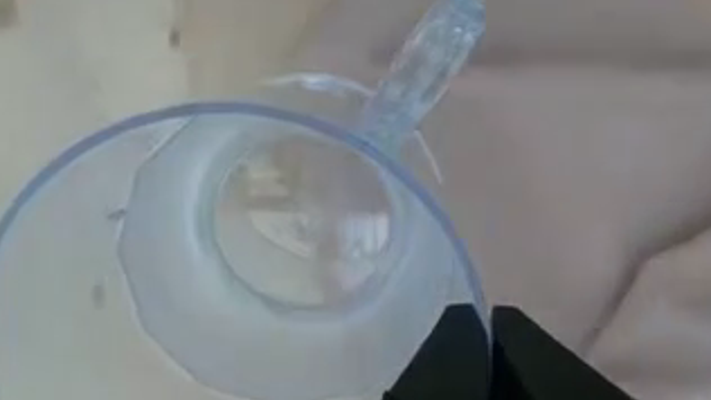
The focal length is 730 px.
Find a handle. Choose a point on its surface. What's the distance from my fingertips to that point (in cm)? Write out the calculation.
Where the fingertips would meet: at (487, 346), depth ≈ 11.0 cm
Handle: at (446, 34), depth ≈ 22.4 cm
Forward = object depth - fingertip depth = 22.4 - 11.0 = 11.4 cm
Right of the fingertips ≈ -0.2 cm
Down from the fingertips ≈ -7.6 cm
Distance = sqrt(forward^2 + right^2 + down^2) = sqrt(11.4^2 + (-0.2)^2 + (-7.6)^2) = 13.7 cm
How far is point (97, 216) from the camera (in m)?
0.232
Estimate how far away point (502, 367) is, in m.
0.086
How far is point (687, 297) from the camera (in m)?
0.238
